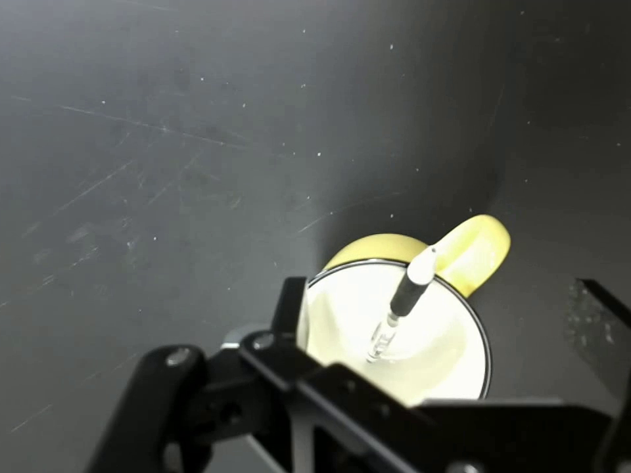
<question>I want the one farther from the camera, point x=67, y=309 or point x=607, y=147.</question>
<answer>Point x=67, y=309</answer>
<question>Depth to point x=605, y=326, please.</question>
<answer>13.2 cm</answer>
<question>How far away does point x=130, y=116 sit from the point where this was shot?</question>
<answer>30.4 cm</answer>
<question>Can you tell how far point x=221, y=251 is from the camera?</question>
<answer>31.0 cm</answer>
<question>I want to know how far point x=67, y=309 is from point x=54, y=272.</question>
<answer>2.7 cm</answer>
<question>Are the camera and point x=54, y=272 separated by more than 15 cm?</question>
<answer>Yes</answer>
